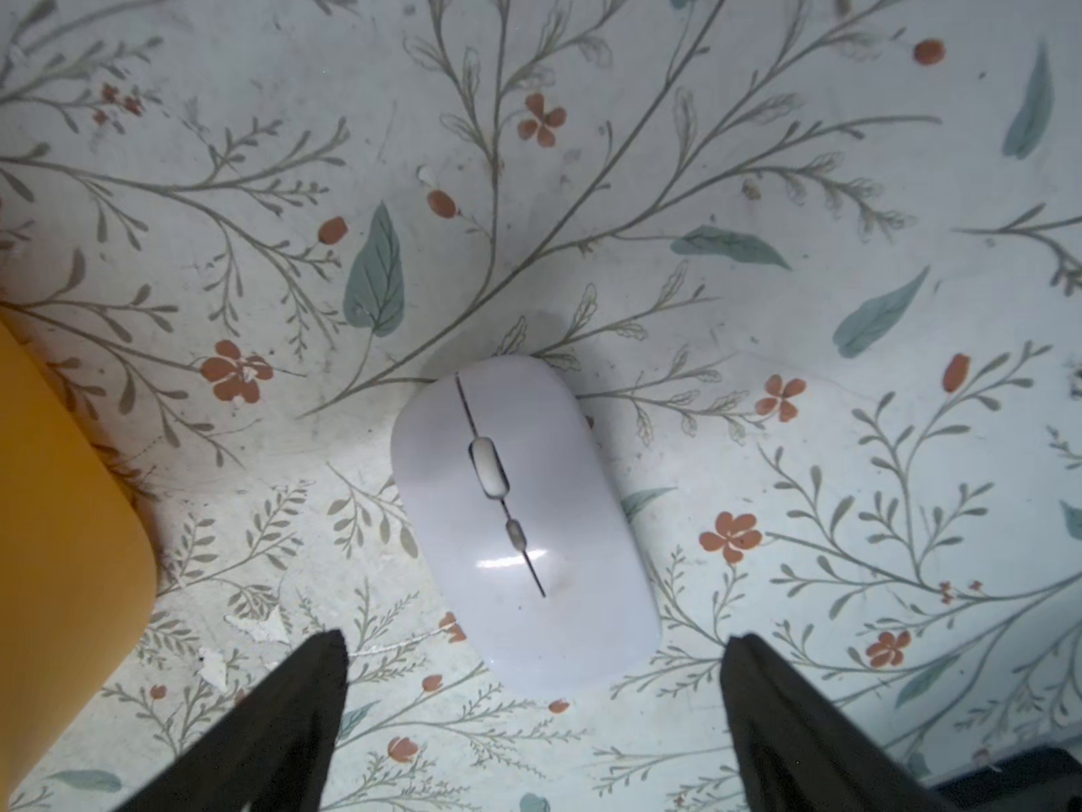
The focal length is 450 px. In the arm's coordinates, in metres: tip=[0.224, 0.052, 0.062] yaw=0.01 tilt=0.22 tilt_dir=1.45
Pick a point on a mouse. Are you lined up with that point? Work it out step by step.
Mouse: at (525, 539)
Spot straight below the gripper: (539, 556)
Offset right in the picture ≈ -0.004 m
Offset up in the picture ≈ 0.004 m
Picture right, in the arm's axes = (cos(yaw), sin(yaw)) = (cos(0.01), sin(0.01)) = (1.000, 0.010)
Picture up, in the arm's axes = (-sin(yaw), cos(yaw)) = (-0.010, 1.000)
Move = offset right * picture right + offset up * picture up = -0.004 * (1.000, 0.010) + 0.004 * (-0.010, 1.000) = (-0.004, 0.004) m
New position = tip + move = (0.224, 0.052) + (-0.004, 0.004) = (0.220, 0.056) m
Distance to move = sqrt((-0.004)^2 + 0.004^2) = 0.006 m
Lined up (within 0.02 m)? 0.006 < 0.02, so yes
